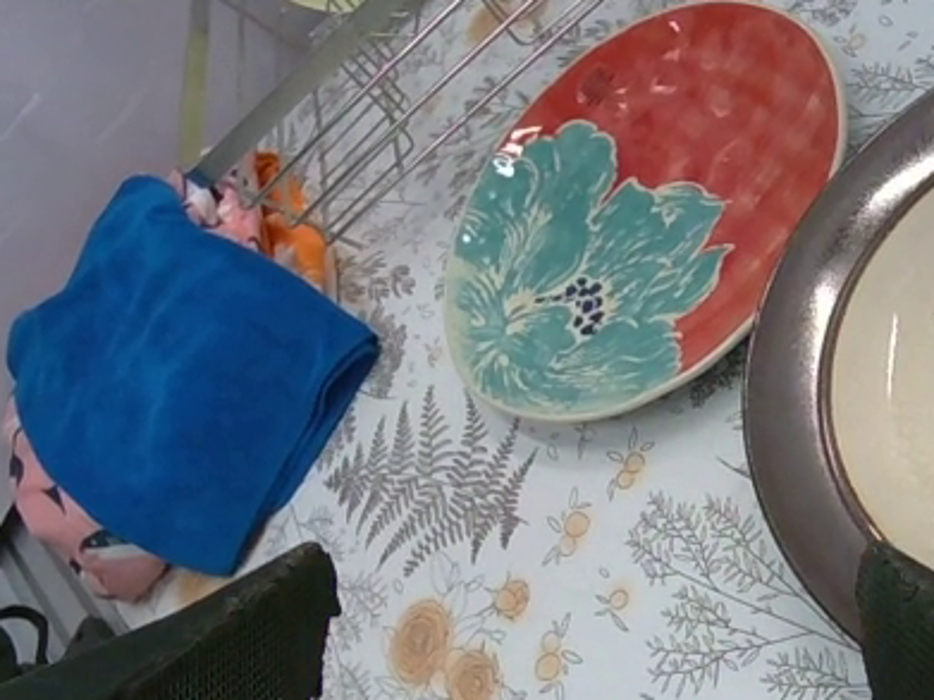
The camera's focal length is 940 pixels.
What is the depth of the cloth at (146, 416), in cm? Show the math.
True size: about 17.6 cm
Opposite edges: (83, 505), (261, 259)
Size in the image = sqrt((261 - 83)^2 + (505 - 259)^2) = 304 px
Distance = focal length * true size / size in the image = 940 * 17.6 / 304 = 54.4 cm
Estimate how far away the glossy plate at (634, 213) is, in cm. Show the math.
True size: about 21.1 cm
Opposite edges: (524, 417), (748, 6)
Size in the image = sqrt((748 - 524)^2 + (417 - 6)^2) = 468 px
Distance = focal length * true size / size in the image = 940 * 21.1 / 468 = 42.4 cm
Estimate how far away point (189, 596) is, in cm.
57.2
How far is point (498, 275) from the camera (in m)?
0.475
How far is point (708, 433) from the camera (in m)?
0.381
